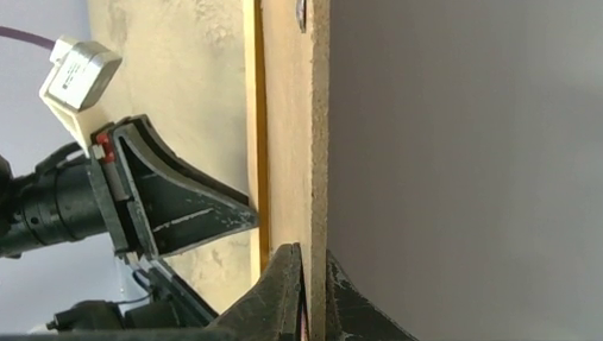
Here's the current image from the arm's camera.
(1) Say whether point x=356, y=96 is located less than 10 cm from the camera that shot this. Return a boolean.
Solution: false
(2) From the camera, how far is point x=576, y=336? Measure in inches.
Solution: It's 8.8 in away.
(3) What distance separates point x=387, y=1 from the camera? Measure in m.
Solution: Roughly 0.276 m.
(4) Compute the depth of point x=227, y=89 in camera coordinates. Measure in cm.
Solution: It's about 45.6 cm away.
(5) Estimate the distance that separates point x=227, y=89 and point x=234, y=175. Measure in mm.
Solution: About 78 mm apart.
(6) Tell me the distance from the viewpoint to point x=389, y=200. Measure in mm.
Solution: About 306 mm from the camera.
